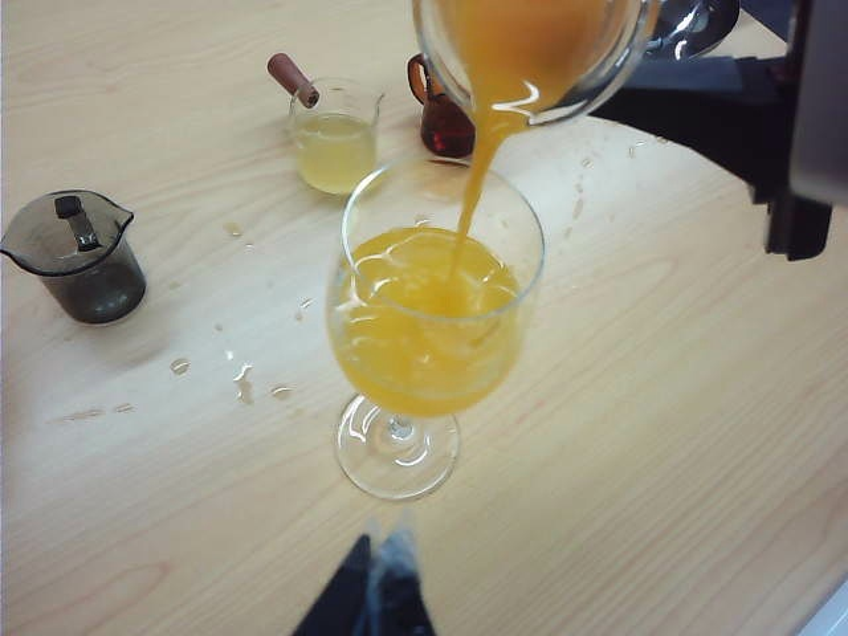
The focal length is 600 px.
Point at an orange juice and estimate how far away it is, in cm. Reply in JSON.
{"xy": [419, 338], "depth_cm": 19.6}
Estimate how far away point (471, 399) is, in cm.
21.3
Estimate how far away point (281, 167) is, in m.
0.451
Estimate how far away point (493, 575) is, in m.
0.328
